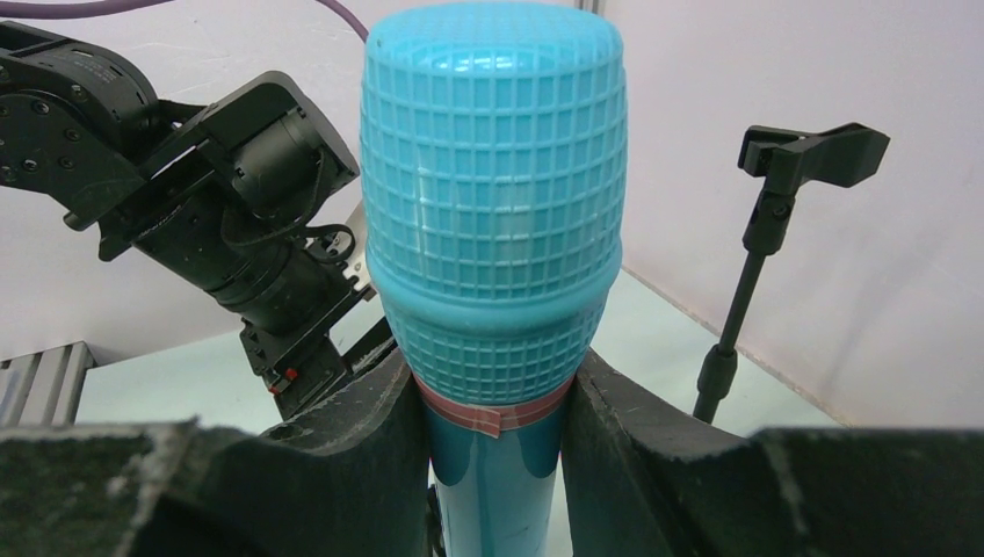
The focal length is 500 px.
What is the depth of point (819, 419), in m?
0.518
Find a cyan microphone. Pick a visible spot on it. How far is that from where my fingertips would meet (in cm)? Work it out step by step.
Where the fingertips would meet: at (494, 338), depth ≈ 14.9 cm
Cyan microphone: at (497, 138), depth ≈ 6.0 cm
Forward = object depth - fingertip depth = 6.0 - 14.9 = -8.9 cm
Right of the fingertips ≈ 0.1 cm
Down from the fingertips ≈ -3.4 cm
Total distance = √(forward² + right² + down²) = √((-8.9)² + 0.1² + (-3.4)²) = 9.5 cm
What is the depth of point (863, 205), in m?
0.467
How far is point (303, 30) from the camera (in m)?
0.566
